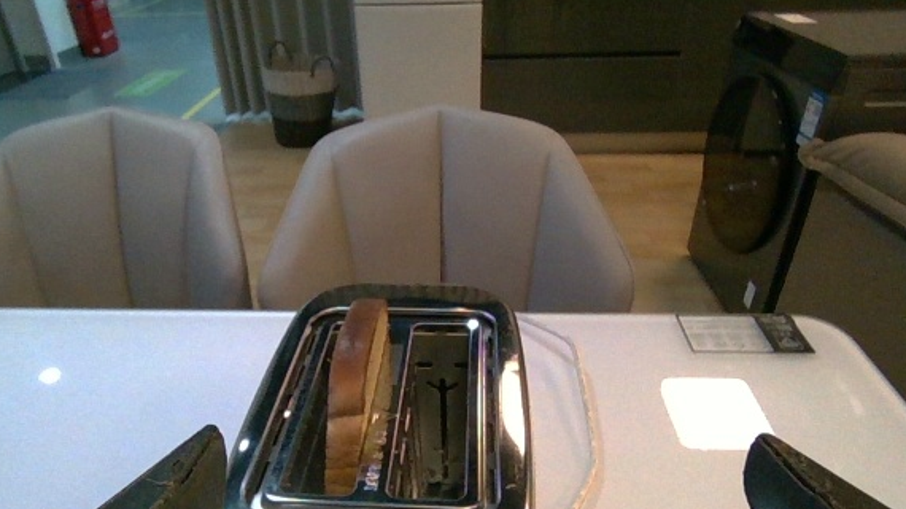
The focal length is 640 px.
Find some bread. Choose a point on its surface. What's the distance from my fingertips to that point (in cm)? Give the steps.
Where the fingertips would meet: pixel (482, 453), depth ≈ 10.0 cm
Bread: pixel (363, 339), depth ≈ 34.1 cm
Forward = object depth − fingertip depth = 34.1 − 10.0 = 24.1 cm
Right of the fingertips ≈ -4.5 cm
Down from the fingertips ≈ -0.7 cm
Distance = √(forward² + right² + down²) = √(24.1² + (-4.5)² + (-0.7)²) = 24.5 cm
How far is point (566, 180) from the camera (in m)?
0.86
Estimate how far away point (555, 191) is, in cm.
86.3
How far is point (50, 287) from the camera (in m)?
0.98
